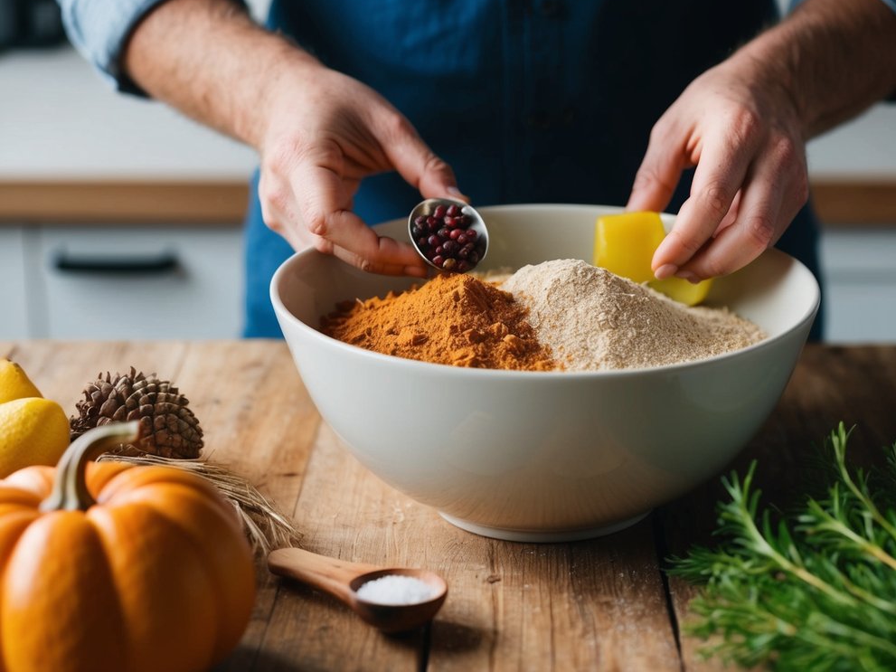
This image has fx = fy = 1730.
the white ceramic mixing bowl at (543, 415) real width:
24 centimetres
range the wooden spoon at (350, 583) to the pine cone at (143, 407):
20 centimetres
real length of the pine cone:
7 centimetres
